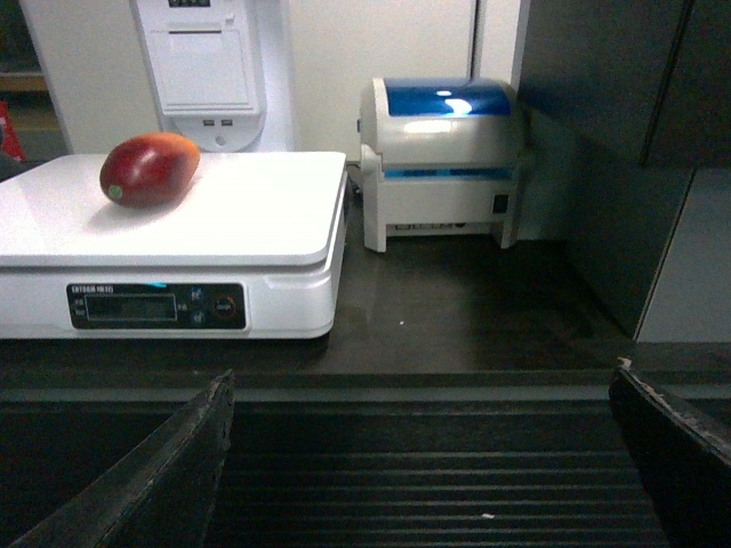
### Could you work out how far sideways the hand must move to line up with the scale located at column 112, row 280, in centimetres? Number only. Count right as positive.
-19.9

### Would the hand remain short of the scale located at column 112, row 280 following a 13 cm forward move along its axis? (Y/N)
Y

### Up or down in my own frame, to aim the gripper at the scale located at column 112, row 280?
down

